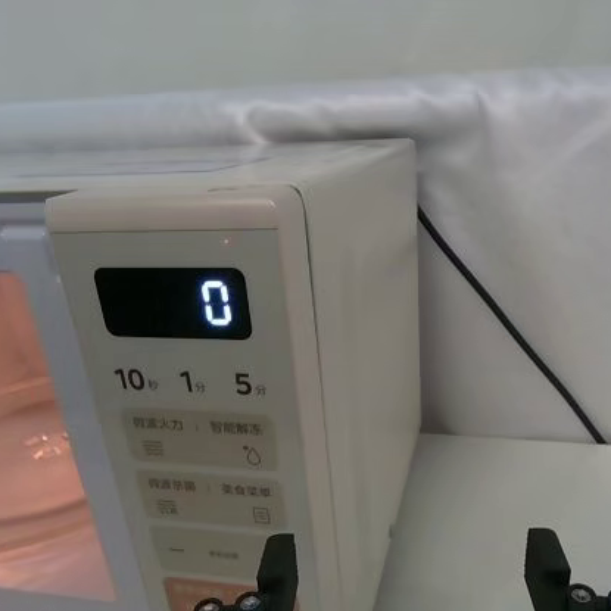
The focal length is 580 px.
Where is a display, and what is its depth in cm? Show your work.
Position in the image: (159, 302)
Endpoints: (172, 268), (172, 337)
Size in pixels = 337 - 268 = 69 px
Actual size ≈ 2.3 cm
Depth = focal length · actual size / size in pixels = 580 · 2.3 / 69 = 19.3 cm
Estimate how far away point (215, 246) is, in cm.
17.5
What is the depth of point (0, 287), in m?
0.524
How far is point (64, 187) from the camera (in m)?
0.193
